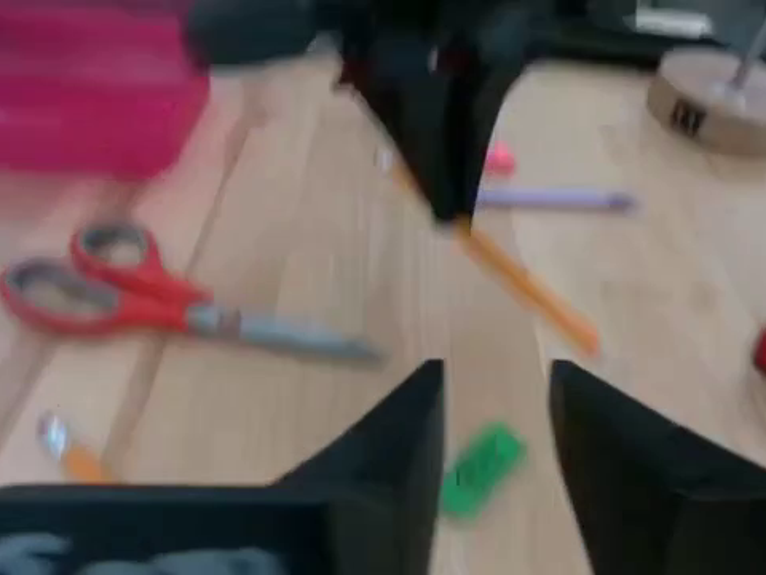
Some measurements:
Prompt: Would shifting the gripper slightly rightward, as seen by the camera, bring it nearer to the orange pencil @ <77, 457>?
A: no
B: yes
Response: A

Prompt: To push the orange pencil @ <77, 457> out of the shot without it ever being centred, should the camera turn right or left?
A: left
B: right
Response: B

